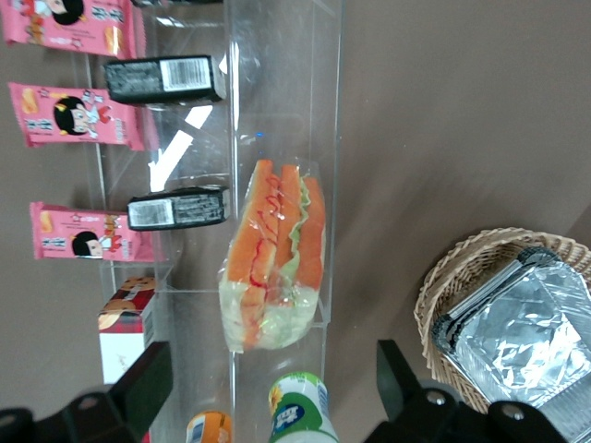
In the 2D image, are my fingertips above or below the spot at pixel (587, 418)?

Above.

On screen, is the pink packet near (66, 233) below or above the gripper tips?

Above.

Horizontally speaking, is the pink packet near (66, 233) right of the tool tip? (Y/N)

N.

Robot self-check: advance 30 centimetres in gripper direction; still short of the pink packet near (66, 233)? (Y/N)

N.

